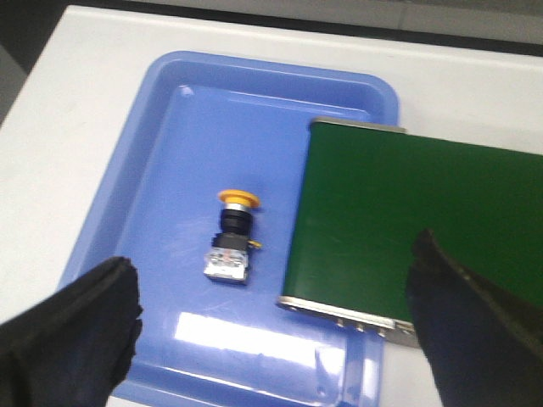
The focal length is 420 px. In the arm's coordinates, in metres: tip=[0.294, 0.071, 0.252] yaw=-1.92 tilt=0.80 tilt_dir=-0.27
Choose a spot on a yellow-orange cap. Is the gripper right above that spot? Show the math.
Yellow-orange cap: pixel (240, 197)
Where the gripper would land: (284, 357)
Error right in the picture ≈ -0.039 m
Error up in the picture ≈ 0.126 m
Picture right, in the arm's axes = (cos(yaw), sin(yaw)) = (cos(-1.92), sin(-1.92)) = (-0.342, -0.940)
Picture up, in the arm's axes = (-sin(yaw), cos(yaw)) = (0.940, -0.342)
Move = error right × picture right + error up × picture up = -0.039 × (-0.342, -0.940) + 0.126 × (0.940, -0.342) = (0.132, -0.006) m
Goal = tip + move = (0.294, 0.071) + (0.132, -0.006) = (0.426, 0.065) m
Length of the move = √(0.132² + (-0.006)²) = 0.132 m
Lined up (within 0.02 m)? 0.132 ≥ 0.02, so no
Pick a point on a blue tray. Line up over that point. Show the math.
Blue tray: pixel (217, 123)
Where the gripper would land: (284, 357)
Error right in the picture ≈ -0.070 m
Error up in the picture ≈ 0.222 m
Picture right, in the arm's axes = (cos(yaw), sin(yaw)) = (cos(-1.92), sin(-1.92)) = (-0.342, -0.940)
Picture up, in the arm's axes = (-sin(yaw), cos(yaw)) = (0.940, -0.342)
Move = error right × picture right + error up × picture up = -0.070 × (-0.342, -0.940) + 0.222 × (0.940, -0.342) = (0.233, -0.010) m
Goal = tip + move = (0.294, 0.071) + (0.233, -0.010) = (0.527, 0.061) m
Length of the move = √(0.233² + (-0.010)²) = 0.233 m
Lined up already (within 0.02 m)? 0.233 ≥ 0.02, so no
